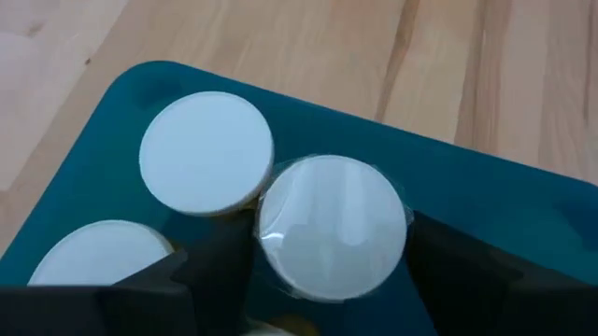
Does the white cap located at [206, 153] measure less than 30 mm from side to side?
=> no
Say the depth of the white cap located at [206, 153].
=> Depth: 10.1 cm.
